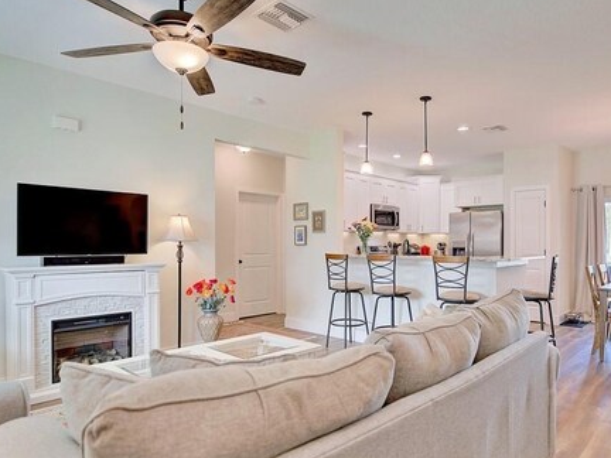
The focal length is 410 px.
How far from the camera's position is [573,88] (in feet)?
11.9

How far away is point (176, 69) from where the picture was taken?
2.63m

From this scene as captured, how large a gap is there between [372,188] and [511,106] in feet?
9.83

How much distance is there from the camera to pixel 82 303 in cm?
365

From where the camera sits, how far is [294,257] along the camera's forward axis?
5.83 metres

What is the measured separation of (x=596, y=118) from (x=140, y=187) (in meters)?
5.02

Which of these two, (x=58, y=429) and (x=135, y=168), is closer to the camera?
(x=58, y=429)

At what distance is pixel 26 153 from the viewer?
12.3ft

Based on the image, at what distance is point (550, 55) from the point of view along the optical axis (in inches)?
120

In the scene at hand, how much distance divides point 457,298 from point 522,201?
3.05 metres

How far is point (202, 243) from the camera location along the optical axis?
472cm

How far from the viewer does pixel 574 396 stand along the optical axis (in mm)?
2922

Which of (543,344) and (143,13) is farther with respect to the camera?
(143,13)

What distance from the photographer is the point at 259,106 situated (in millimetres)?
4638

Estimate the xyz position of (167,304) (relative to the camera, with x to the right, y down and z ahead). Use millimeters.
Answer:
(-1389, 784, 4422)

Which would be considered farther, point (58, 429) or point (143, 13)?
point (143, 13)

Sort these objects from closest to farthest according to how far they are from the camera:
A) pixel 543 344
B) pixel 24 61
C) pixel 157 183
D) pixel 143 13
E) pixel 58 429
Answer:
pixel 58 429
pixel 543 344
pixel 143 13
pixel 24 61
pixel 157 183

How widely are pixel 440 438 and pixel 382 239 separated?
20.9ft

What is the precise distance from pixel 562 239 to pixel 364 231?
10.2 ft

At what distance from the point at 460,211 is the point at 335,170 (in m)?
3.14

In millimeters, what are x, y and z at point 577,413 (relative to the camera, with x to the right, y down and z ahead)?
(1915, 1299, 2648)

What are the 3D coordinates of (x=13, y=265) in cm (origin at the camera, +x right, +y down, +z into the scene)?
(-233, 30, 364)

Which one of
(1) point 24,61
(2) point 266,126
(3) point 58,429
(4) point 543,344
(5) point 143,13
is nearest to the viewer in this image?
(3) point 58,429
